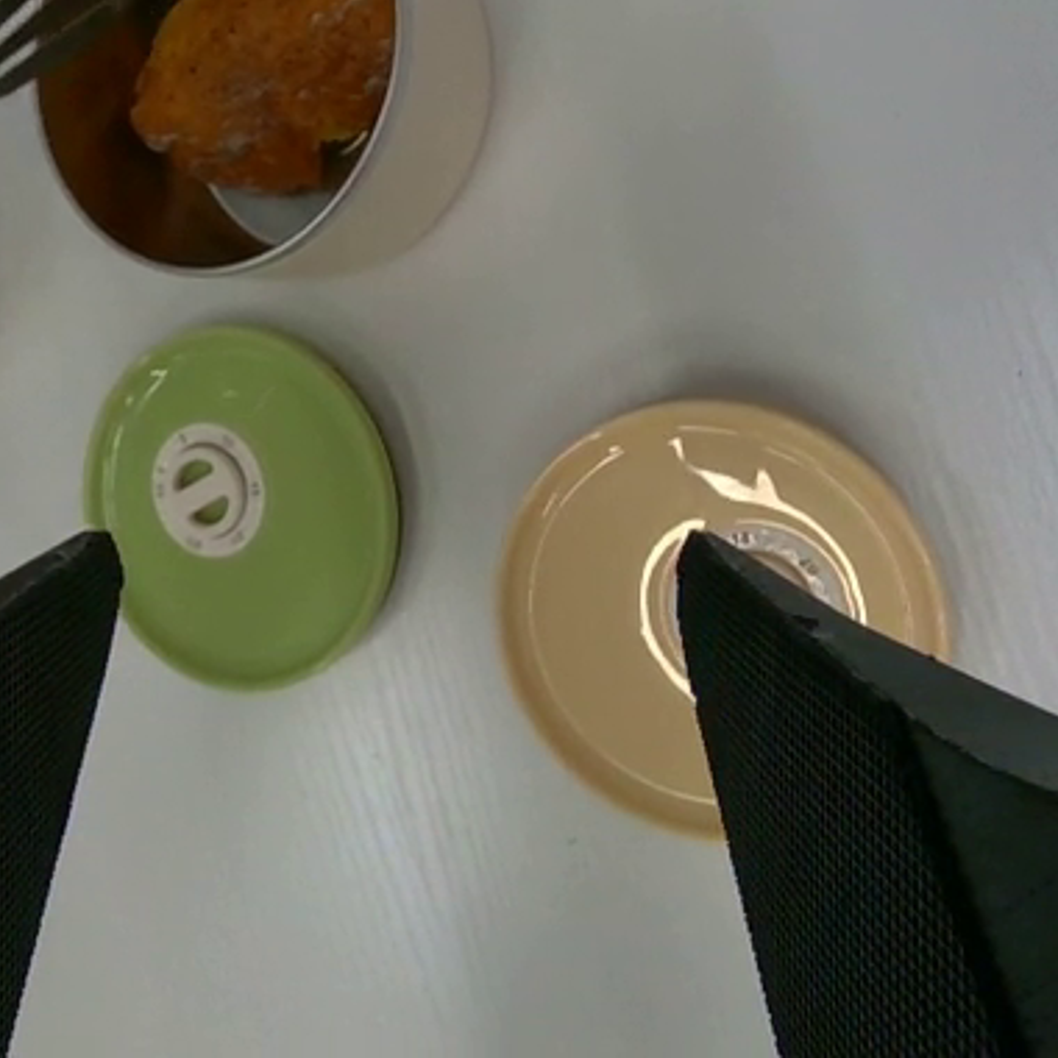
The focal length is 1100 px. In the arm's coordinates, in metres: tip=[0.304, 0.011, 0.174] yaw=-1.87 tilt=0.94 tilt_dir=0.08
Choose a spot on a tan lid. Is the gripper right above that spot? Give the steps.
Tan lid: at (588, 591)
Going straight down, the gripper lands at: (658, 464)
Offset right in the picture ~ -0.018 m
Offset up in the picture ~ -0.036 m
Picture right, in the arm's axes = (cos(yaw), sin(yaw)) = (cos(-1.87), sin(-1.87)) = (-0.295, -0.956)
Picture up, in the arm's axes = (-sin(yaw), cos(yaw)) = (0.956, -0.295)
Move = offset right * picture right + offset up * picture up = -0.018 * (-0.295, -0.956) + (-0.036) * (0.956, -0.295) = (-0.029, 0.028) m
New position = tip + move = (0.304, 0.011) + (-0.029, 0.028) = (0.275, 0.039) m
Length of the move = sqrt((-0.029)**2 + 0.028**2) = 0.040 m
Lined up (within 0.02 m)? 0.040 >= 0.02, so no
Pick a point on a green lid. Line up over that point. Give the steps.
Green lid: at (235, 471)
Going straight down, the gripper lands at: (658, 464)
Offset right in the picture ~ -0.134 m
Offset up in the picture ~ -0.009 m
Picture right, in the arm's axes = (cos(yaw), sin(yaw)) = (cos(-1.87), sin(-1.87)) = (-0.295, -0.956)
Picture up, in the arm's axes = (-sin(yaw), cos(yaw)) = (0.956, -0.295)
Move = offset right * picture right + offset up * picture up = -0.134 * (-0.295, -0.956) + (-0.009) * (0.956, -0.295) = (0.031, 0.131) m
New position = tip + move = (0.304, 0.011) + (0.031, 0.131) = (0.335, 0.142) m
Length of the move = sqrt(0.031**2 + 0.131**2) = 0.135 m
Already lined up (within 0.02 m)? 0.135 >= 0.02, so no
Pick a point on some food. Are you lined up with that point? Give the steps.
Food: at (265, 70)
Going straight down, the gripper lands at: (658, 464)
Offset right in the picture ~ -0.093 m
Offset up in the picture ~ 0.101 m
Picture right, in the arm's axes = (cos(yaw), sin(yaw)) = (cos(-1.87), sin(-1.87)) = (-0.295, -0.956)
Picture up, in the arm's axes = (-sin(yaw), cos(yaw)) = (0.956, -0.295)
Move = offset right * picture right + offset up * picture up = -0.093 * (-0.295, -0.956) + 0.101 * (0.956, -0.295) = (0.124, 0.059) m
New position = tip + move = (0.304, 0.011) + (0.124, 0.059) = (0.428, 0.070) m
Length of the move = sqrt(0.124**2 + 0.059**2) = 0.137 m
Lined up (within 0.02 m)? 0.137 >= 0.02, so no
